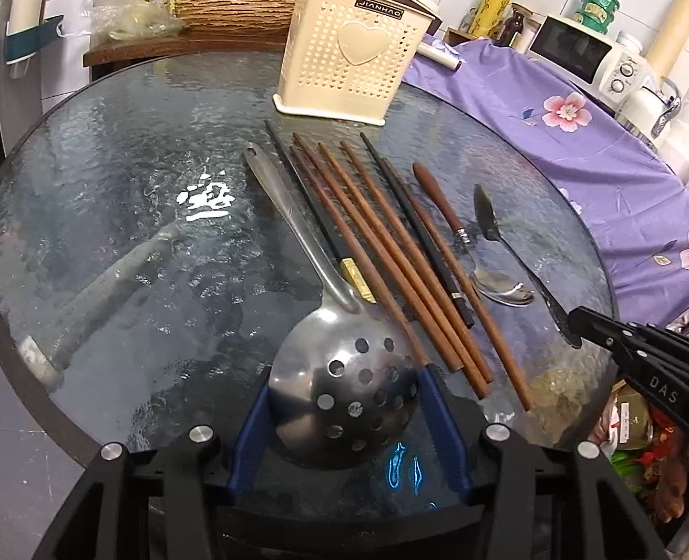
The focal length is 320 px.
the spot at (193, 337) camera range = 5.4 in
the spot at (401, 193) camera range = 10.4 in
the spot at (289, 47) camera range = 10.8 in
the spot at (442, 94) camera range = 31.2 in
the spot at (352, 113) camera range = 13.7 in
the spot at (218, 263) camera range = 6.6 in
